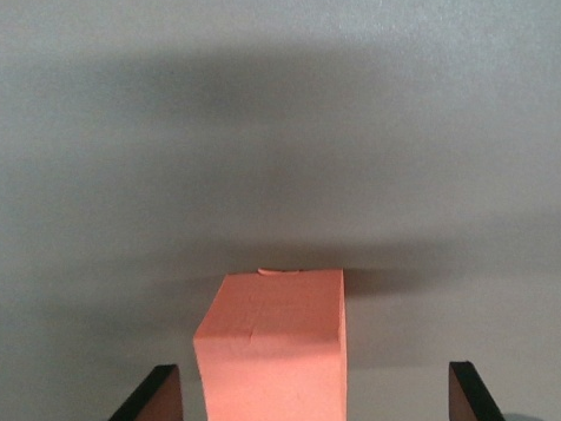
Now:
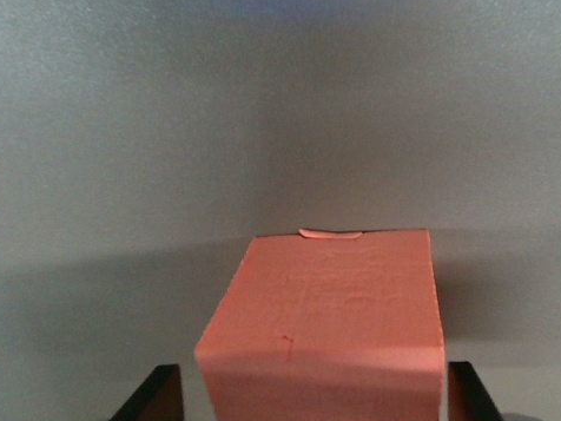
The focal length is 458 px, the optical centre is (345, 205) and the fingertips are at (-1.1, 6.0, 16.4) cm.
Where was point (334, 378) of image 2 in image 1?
[277, 356]
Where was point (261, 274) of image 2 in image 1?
[232, 295]
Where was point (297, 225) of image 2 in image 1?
[256, 266]
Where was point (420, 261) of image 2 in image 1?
[334, 287]
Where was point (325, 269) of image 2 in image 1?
[274, 292]
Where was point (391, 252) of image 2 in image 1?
[319, 282]
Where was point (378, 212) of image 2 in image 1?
[311, 256]
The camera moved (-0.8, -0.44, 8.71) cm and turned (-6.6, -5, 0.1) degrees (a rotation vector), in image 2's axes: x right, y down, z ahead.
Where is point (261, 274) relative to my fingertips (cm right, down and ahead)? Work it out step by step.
Match in image 1: (232, 295)
Lens distortion: small
With the camera's turn undone = (232, 295) rotated by (6.6, 5, -0.1) degrees = (275, 240)
Disparity in y = 240 - 274 = -34 px
Pixels from centre = 240 - 205 = 35 px
Depth = (focal length * move down - pixels from centre * move ahead) / disparity = (458 * (-0.44) - 35 * 8.71) / (-34) = (-201.52 - 304.85) / (-34) = -506.37 / (-34) = 14.9 cm
Right of the camera = (x - centre x) * depth / focal length = (261 - 345) * 14.9 / 458 = -2.7 cm
Down from the camera = (y - centre y) * depth / focal length = (274 - 205) * 14.9 / 458 = 2.2 cm
Offset = (right, down, depth) - fingertips = (-2.7, 2.2, 14.9) - (-1.1, 6.0, 16.4) = (-1.6, -3.8, -1.5) cm
Between the fingers? no
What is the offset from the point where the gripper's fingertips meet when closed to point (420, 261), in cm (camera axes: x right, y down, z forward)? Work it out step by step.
Match in image 1: (334, 287)
Lens distortion: small
With the camera's turn undone = (334, 287) rotated by (6.6, 5, -0.1) degrees = (374, 233)
Disparity in x = 374 - 420 = -46 px
Pixels from centre = 374 - 345 = 29 px
Depth = (focal length * move right - pixels from centre * move ahead) / disparity = (458 * (-0.8) - 29 * 8.71) / (-46) = (-366.4 - 252.59) / (-46) = -618.99 / (-46) = 13.5 cm
Right of the camera = (x - centre x) * depth / focal length = (420 - 345) * 13.5 / 458 = 2.2 cm
Down from the camera = (y - centre y) * depth / focal length = (261 - 205) * 13.5 / 458 = 1.7 cm
Offset = (right, down, depth) - fingertips = (2.2, 1.7, 13.5) - (-1.1, 6.0, 16.4) = (3.3, -4.3, -2.9) cm
Between the fingers? no
